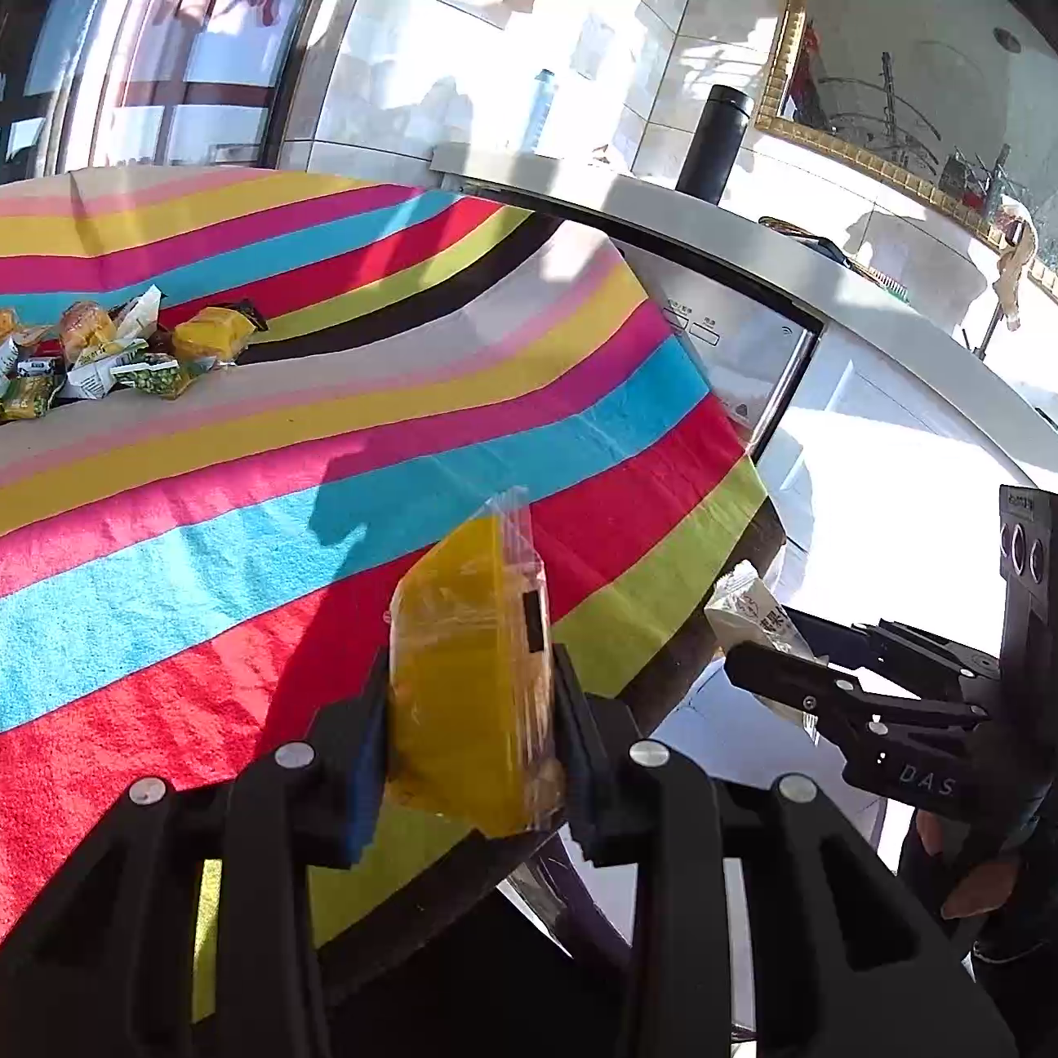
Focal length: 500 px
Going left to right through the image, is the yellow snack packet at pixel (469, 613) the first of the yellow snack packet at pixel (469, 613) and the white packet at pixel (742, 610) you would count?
yes
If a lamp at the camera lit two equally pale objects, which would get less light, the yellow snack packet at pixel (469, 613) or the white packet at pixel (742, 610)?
the white packet
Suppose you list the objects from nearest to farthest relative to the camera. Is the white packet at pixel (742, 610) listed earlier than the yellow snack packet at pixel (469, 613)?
no
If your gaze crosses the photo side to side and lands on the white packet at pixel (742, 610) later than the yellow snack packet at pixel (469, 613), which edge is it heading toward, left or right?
right
